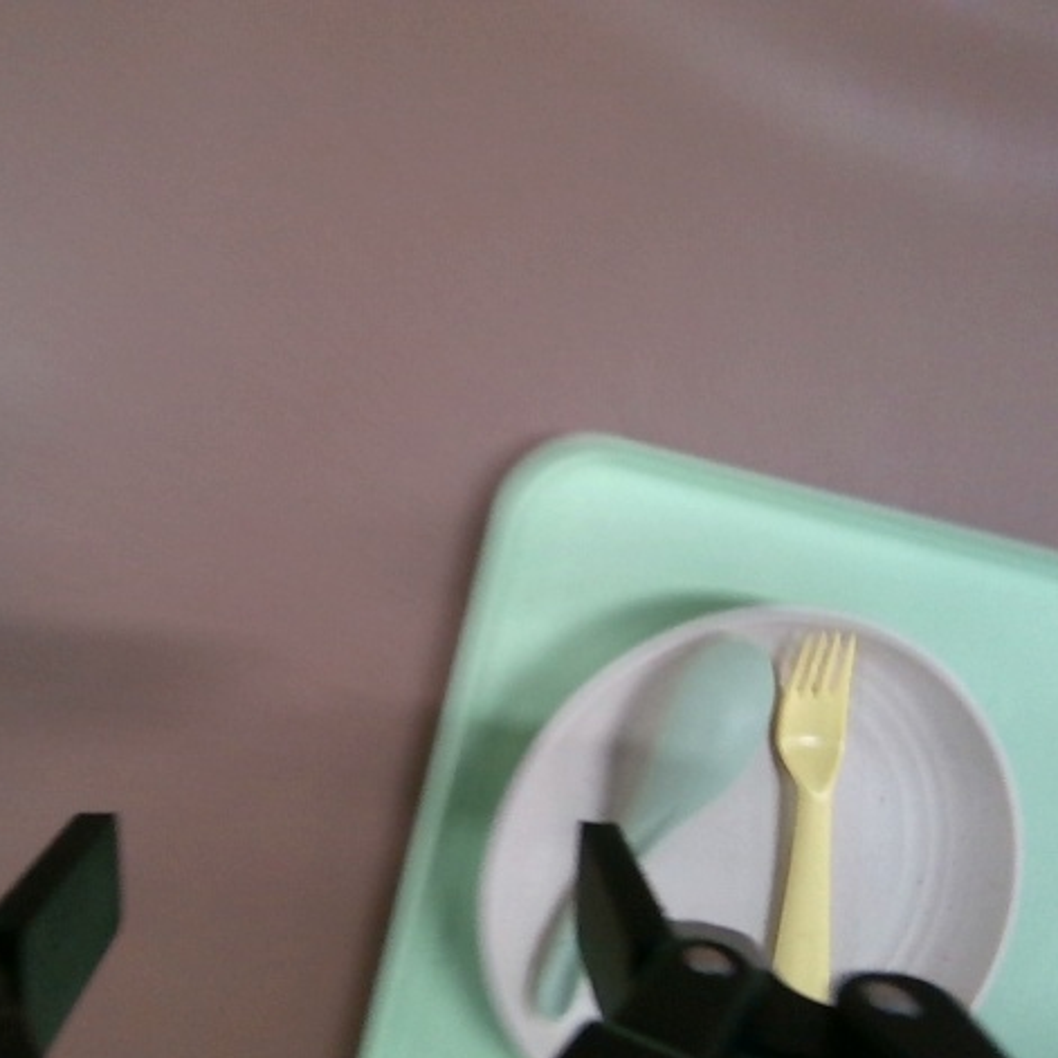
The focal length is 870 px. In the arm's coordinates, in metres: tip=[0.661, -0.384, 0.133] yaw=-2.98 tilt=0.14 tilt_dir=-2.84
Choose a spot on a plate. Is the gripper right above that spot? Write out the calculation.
Plate: at (926, 821)
Spot straight below the gripper: (316, 703)
Gap right in the picture: about 0.222 m
Gap up in the picture: about -0.053 m
Picture right, in the arm's axes = (cos(yaw), sin(yaw)) = (cos(-2.98), sin(-2.98)) = (-0.987, -0.161)
Picture up, in the arm's axes = (-sin(yaw), cos(yaw)) = (0.161, -0.987)
Move = gap right * picture right + gap up * picture up = 0.222 * (-0.987, -0.161) + (-0.053) * (0.161, -0.987) = (-0.228, 0.017) m
Target = tip + move = (0.661, -0.384) + (-0.228, 0.017) = (0.433, -0.367) m
Distance to move = sqrt((-0.228)^2 + 0.017^2) = 0.229 m
Lined up (within 0.02 m)? 0.229 >= 0.02, so no
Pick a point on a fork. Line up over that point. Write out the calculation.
Fork: at (812, 717)
Spot straight below the gripper: (316, 703)
Gap right in the picture: about 0.172 m
Gap up in the picture: about -0.010 m
Picture right, in the arm's axes = (cos(yaw), sin(yaw)) = (cos(-2.98), sin(-2.98)) = (-0.987, -0.161)
Picture up, in the arm's axes = (-sin(yaw), cos(yaw)) = (0.161, -0.987)
Move = gap right * picture right + gap up * picture up = 0.172 * (-0.987, -0.161) + (-0.010) * (0.161, -0.987) = (-0.171, -0.018) m
Target = tip + move = (0.661, -0.384) + (-0.171, -0.018) = (0.490, -0.402) m
Distance to move = sqrt((-0.171)^2 + (-0.018)^2) = 0.172 m
Lined up to begin with (within 0.02 m)? 0.172 >= 0.02, so no
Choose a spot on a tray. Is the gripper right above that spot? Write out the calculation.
Tray: at (616, 540)
Spot straight below the gripper: (316, 703)
Gap right in the picture: about 0.105 m
Gap up in the picture: about 0.054 m
Picture right, in the arm's axes = (cos(yaw), sin(yaw)) = (cos(-2.98), sin(-2.98)) = (-0.987, -0.161)
Picture up, in the arm's axes = (-sin(yaw), cos(yaw)) = (0.161, -0.987)
Move = gap right * picture right + gap up * picture up = 0.105 * (-0.987, -0.161) + 0.054 * (0.161, -0.987) = (-0.095, -0.070) m
Target = tip + move = (0.661, -0.384) + (-0.095, -0.070) = (0.566, -0.454) m
Distance to move = sqrt((-0.095)^2 + (-0.070)^2) = 0.118 m
Lined up (within 0.02 m)? 0.118 >= 0.02, so no
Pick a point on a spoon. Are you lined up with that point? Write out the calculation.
Spoon: at (717, 701)
Spot straight below the gripper: (316, 703)
Gap right in the picture: about 0.135 m
Gap up in the picture: about -0.002 m
Picture right, in the arm's axes = (cos(yaw), sin(yaw)) = (cos(-2.98), sin(-2.98)) = (-0.987, -0.161)
Picture up, in the arm's axes = (-sin(yaw), cos(yaw)) = (0.161, -0.987)
Move = gap right * picture right + gap up * picture up = 0.135 * (-0.987, -0.161) + (-0.002) * (0.161, -0.987) = (-0.134, -0.020) m
Target = tip + move = (0.661, -0.384) + (-0.134, -0.020) = (0.527, -0.404) m
Distance to move = sqrt((-0.134)^2 + (-0.020)^2) = 0.135 m
Lined up (within 0.02 m)? 0.135 >= 0.02, so no
